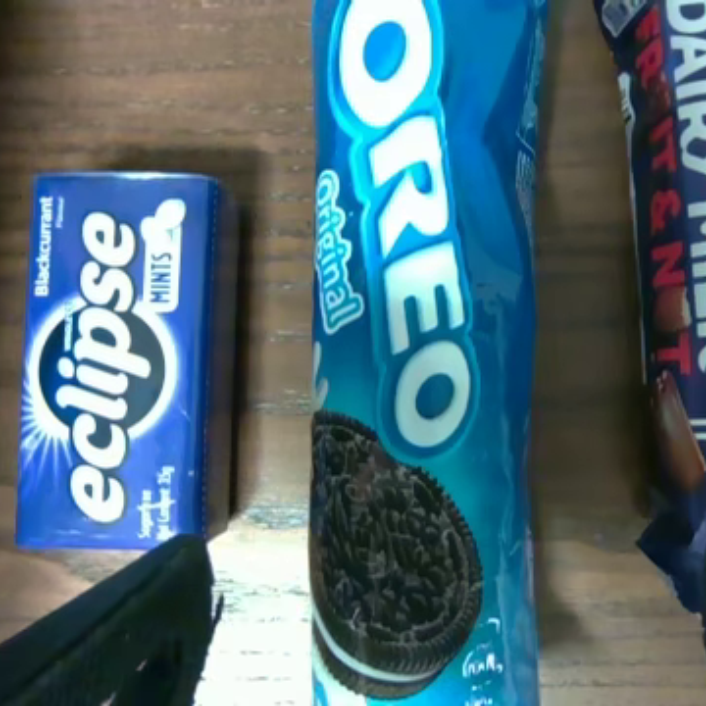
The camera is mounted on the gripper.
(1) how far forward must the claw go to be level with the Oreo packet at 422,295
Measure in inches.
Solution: 1.2 inches
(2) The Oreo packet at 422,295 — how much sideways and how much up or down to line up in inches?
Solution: left by 0.2 inches and up by 1.4 inches
